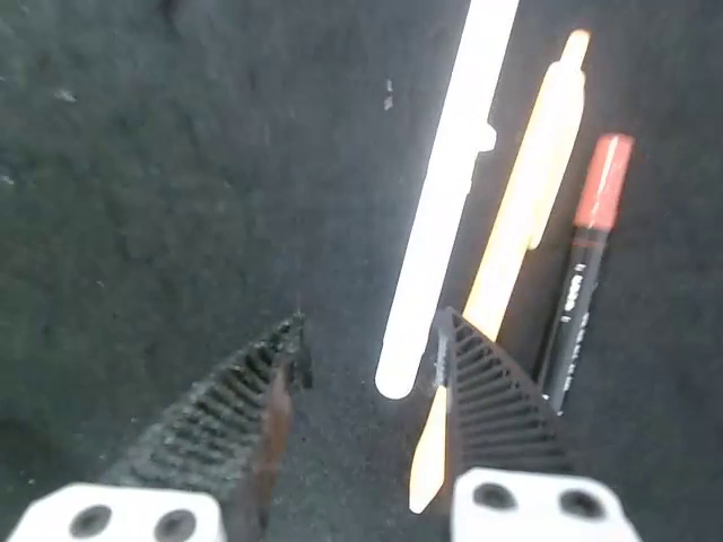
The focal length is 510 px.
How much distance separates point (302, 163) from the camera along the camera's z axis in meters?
0.15

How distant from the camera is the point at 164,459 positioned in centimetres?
8.6

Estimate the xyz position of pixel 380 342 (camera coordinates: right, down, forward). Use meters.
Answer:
(0.008, 0.024, 0.157)

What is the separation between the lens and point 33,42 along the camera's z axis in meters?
0.15

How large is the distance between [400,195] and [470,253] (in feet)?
0.09

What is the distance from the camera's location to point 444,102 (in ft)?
0.48

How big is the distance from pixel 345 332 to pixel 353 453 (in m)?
0.04

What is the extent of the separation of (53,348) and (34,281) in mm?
21

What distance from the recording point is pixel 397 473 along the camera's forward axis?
0.16 m

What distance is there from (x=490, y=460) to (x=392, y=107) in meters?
0.10

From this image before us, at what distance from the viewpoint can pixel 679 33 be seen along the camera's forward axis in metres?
0.14

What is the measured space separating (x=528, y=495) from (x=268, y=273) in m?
0.10

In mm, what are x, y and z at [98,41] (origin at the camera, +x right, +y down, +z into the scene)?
(-74, -64, 148)

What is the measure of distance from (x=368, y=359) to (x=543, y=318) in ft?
0.18

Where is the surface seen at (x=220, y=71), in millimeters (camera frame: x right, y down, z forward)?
(-39, -55, 148)

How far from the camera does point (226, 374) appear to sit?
0.10 metres

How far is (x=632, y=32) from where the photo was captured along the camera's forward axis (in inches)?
5.70

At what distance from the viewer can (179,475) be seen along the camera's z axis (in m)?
0.08
